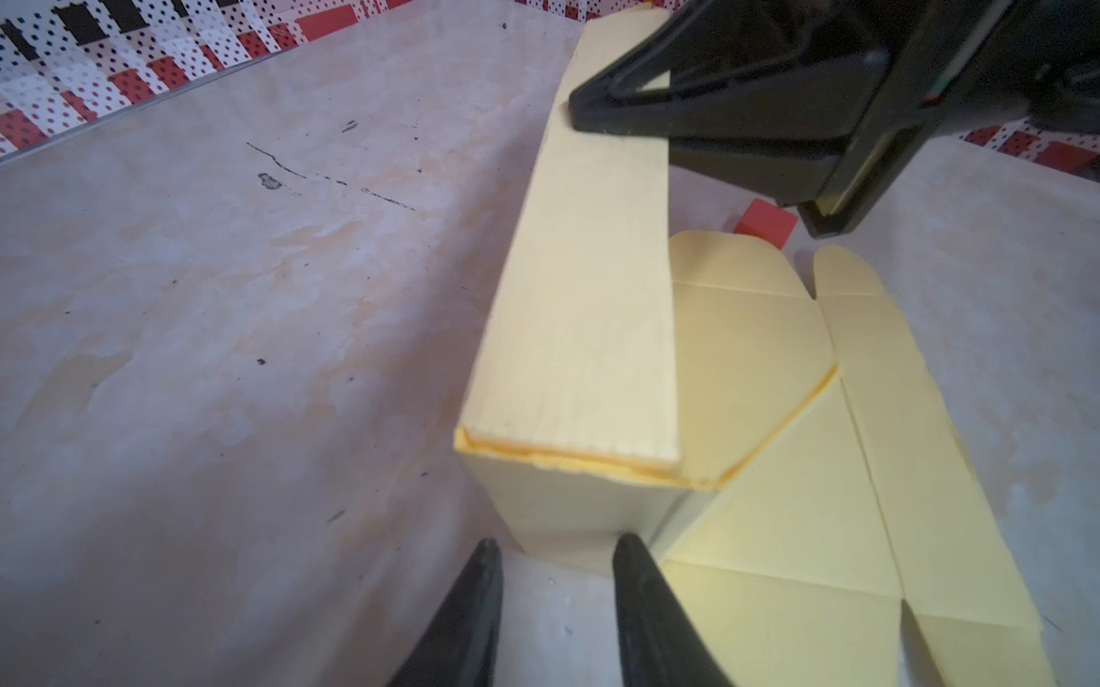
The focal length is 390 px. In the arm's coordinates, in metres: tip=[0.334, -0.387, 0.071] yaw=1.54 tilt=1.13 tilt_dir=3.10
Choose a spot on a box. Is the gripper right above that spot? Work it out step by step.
Box: at (584, 296)
Where the gripper would land: (550, 595)
Gap right in the image ≈ 0.005 m
Gap up in the image ≈ 0.043 m
Image right, in the arm's axes = (cos(yaw), sin(yaw)) = (cos(1.54), sin(1.54)) = (0.031, 1.000)
Image up, in the arm's axes = (-sin(yaw), cos(yaw)) = (-1.000, 0.031)
Move = gap right × image right + gap up × image up = 0.005 × (0.031, 1.000) + 0.043 × (-1.000, 0.031) = (-0.043, 0.006) m
New position = tip + move = (0.334, -0.387) + (-0.043, 0.006) = (0.291, -0.381) m
Length of the move = √((-0.043)² + 0.006²) = 0.043 m
Lined up (within 0.02 m)? 0.043 ≥ 0.02, so no
